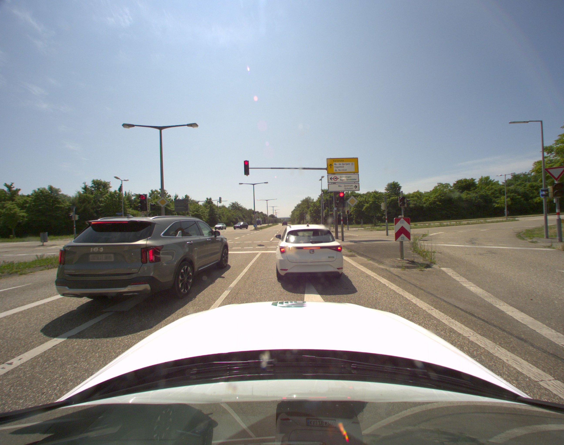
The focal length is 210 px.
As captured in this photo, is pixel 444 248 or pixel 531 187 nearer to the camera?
pixel 444 248

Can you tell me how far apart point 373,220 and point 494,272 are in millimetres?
55209

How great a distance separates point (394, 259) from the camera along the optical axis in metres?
7.01

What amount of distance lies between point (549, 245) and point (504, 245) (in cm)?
149

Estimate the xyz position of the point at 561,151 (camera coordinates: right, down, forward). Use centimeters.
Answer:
(2096, -524, 1607)

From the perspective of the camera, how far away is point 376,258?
24.4 ft

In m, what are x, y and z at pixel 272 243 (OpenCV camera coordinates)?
(-0.97, 1.56, 14.79)

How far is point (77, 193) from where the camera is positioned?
4839 cm

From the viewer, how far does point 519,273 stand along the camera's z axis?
5.35 m

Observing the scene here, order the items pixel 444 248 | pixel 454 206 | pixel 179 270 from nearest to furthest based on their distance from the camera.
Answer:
pixel 179 270 < pixel 444 248 < pixel 454 206

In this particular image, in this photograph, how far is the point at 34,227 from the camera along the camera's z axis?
42.0 meters

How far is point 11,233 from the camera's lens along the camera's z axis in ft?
135

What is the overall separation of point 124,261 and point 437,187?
71949mm

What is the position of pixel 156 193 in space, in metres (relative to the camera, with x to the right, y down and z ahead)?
(-36.38, -7.72, 59.19)

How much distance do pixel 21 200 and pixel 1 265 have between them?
56423 mm

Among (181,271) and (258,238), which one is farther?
(258,238)

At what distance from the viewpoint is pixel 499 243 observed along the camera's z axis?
38.7ft

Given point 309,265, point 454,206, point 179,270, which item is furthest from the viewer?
point 454,206

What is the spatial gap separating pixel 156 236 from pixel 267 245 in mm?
9880

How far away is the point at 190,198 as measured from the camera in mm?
76620

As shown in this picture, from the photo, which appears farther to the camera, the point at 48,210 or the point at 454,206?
the point at 454,206

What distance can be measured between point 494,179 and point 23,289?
9329cm

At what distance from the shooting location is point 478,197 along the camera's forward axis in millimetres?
56539
